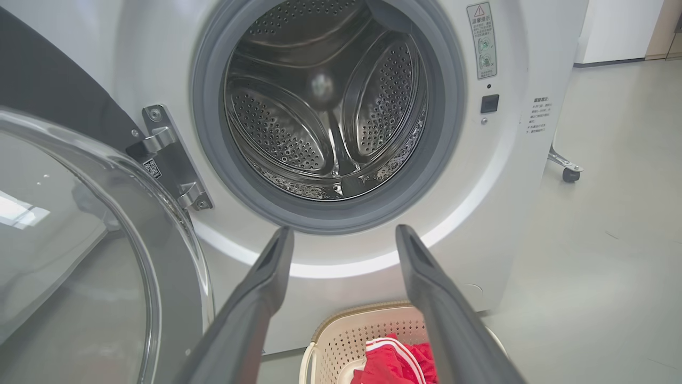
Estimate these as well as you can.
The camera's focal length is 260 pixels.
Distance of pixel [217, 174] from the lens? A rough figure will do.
328 mm

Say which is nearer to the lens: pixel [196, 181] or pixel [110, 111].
pixel [110, 111]

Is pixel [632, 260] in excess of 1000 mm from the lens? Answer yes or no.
no

